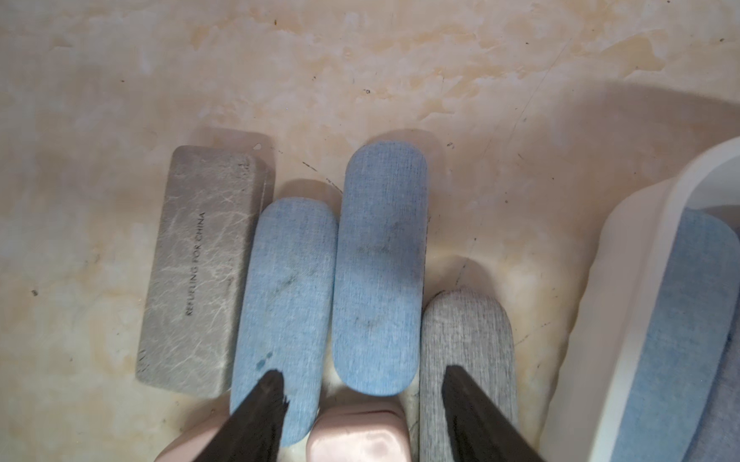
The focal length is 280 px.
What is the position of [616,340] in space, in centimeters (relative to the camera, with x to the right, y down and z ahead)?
(12.1, 5.0, 14.3)

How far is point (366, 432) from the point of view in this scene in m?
0.180

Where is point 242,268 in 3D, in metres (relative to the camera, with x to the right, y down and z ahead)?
(-0.089, 0.024, 0.194)

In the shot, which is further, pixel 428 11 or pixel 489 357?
pixel 428 11

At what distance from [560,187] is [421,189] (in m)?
0.110

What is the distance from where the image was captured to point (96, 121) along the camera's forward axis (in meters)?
0.248

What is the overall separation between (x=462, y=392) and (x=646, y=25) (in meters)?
0.301

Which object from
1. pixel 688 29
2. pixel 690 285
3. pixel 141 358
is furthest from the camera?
pixel 688 29

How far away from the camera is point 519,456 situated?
61mm

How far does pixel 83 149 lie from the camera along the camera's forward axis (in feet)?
0.806

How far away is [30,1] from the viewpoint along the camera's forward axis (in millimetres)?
267

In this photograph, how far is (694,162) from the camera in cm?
14.2

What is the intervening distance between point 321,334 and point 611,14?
1.035 feet

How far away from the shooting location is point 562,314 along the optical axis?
20.6cm

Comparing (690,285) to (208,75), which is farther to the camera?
(208,75)

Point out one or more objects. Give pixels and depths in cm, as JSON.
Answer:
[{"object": "blue case", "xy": [377, 268], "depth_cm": 18.4}]

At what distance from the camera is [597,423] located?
0.136m

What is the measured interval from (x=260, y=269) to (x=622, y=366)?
8.02 inches
